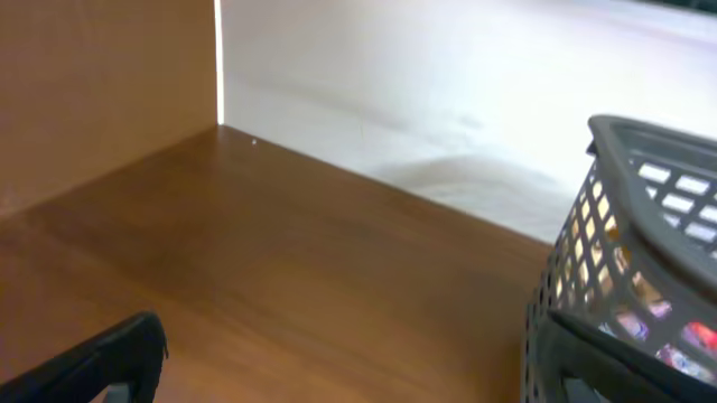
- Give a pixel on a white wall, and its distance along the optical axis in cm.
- (449, 77), 59 cm
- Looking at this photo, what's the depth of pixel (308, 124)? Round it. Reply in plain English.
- It's 72 cm away.
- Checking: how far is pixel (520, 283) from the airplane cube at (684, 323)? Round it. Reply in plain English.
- I'd need a view that shows the airplane cube, and this one doesn't.
